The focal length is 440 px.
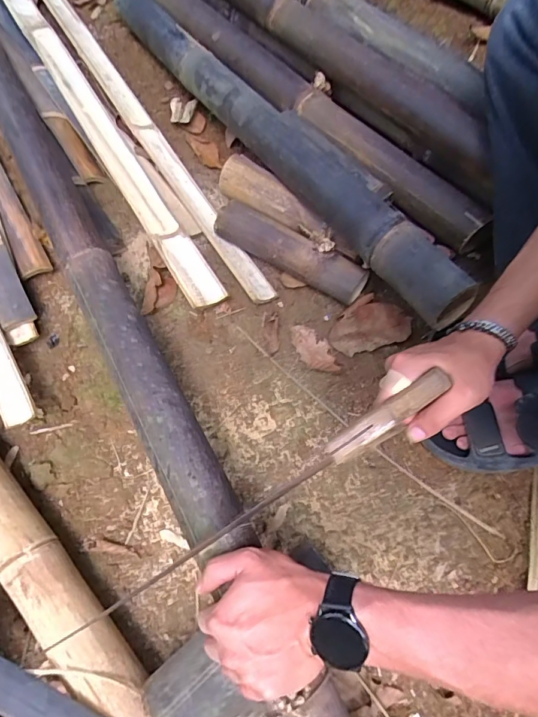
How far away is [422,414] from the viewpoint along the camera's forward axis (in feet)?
1.19

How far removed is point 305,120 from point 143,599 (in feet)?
2.39

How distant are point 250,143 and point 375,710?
2.447 ft

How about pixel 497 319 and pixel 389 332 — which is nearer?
pixel 497 319

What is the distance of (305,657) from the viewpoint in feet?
1.11

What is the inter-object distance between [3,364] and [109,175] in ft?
1.24

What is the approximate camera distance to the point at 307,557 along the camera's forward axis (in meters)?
0.46

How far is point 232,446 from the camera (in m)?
0.58

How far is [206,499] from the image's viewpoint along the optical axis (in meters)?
0.41

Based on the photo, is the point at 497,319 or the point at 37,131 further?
the point at 37,131

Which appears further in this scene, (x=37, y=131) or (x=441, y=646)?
(x=37, y=131)

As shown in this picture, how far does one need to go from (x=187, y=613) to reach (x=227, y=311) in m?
0.40

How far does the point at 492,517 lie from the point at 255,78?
2.450ft

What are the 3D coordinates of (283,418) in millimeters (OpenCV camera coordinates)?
(19, 79, 584)

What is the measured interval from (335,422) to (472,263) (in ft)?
1.08

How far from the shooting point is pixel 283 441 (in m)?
0.57

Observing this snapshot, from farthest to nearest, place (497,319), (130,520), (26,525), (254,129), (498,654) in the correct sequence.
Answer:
(254,129) > (130,520) > (26,525) > (497,319) > (498,654)

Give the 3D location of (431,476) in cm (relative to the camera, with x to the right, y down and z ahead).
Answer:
(20.9, 15.1, 56.6)

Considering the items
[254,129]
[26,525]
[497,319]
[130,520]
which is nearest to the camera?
[497,319]

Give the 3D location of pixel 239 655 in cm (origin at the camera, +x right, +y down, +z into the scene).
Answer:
(-2.2, 22.4, 33.2)

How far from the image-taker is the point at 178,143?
768 millimetres

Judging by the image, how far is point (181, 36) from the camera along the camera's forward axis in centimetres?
73.8

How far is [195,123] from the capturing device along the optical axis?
2.564ft
